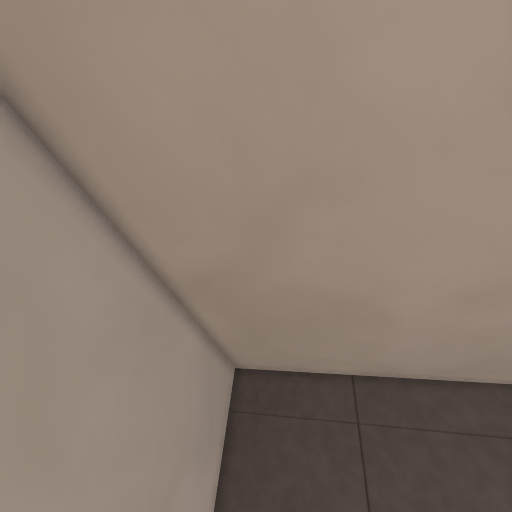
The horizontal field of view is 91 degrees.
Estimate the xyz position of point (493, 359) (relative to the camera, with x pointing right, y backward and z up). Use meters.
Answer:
(0.643, -0.680, -0.280)

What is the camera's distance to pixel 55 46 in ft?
0.752

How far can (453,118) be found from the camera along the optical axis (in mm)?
241

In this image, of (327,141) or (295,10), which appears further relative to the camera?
(327,141)

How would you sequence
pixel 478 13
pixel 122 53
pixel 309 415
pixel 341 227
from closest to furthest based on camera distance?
pixel 478 13 → pixel 122 53 → pixel 341 227 → pixel 309 415

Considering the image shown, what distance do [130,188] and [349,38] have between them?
301mm

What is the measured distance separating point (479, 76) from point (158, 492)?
795 mm

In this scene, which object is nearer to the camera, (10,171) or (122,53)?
(122,53)

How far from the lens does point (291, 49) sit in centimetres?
21.3

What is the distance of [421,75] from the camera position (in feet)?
0.715

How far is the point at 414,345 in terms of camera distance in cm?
66.3

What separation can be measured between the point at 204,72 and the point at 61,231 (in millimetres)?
267

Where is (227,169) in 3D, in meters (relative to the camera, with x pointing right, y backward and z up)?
(-0.035, -0.310, 0.107)

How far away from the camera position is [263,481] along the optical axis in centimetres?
78.7

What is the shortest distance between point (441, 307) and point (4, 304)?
0.684 meters

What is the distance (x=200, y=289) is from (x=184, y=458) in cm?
42.6

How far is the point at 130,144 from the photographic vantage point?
29.7cm

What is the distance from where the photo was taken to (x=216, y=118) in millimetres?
264

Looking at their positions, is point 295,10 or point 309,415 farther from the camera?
point 309,415

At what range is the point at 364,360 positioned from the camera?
792 mm

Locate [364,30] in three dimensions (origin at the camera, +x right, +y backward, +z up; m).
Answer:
(0.086, -0.199, 0.179)

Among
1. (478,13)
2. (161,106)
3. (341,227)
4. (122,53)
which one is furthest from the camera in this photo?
(341,227)

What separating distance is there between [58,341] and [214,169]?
29.5 centimetres
